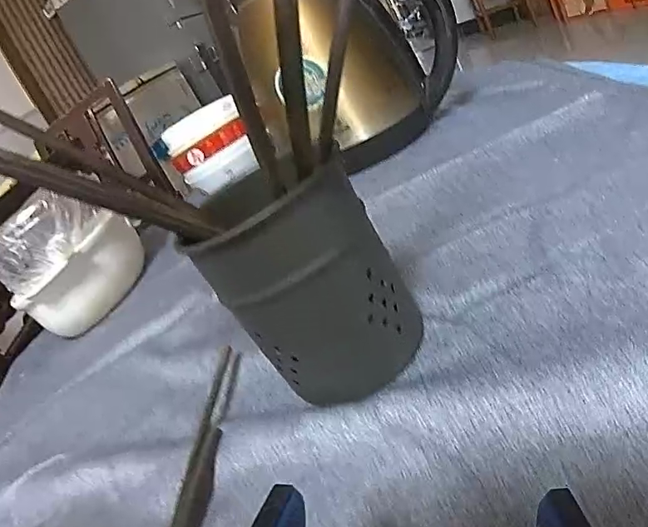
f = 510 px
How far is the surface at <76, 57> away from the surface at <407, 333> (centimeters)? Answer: 323.6 cm.
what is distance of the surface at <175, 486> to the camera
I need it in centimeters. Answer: 24.6 cm.
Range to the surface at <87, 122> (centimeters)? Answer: 157.6 cm.
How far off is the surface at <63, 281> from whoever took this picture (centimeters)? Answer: 49.7 cm.
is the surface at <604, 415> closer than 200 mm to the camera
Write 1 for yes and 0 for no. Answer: 1
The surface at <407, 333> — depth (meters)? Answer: 0.229 m.
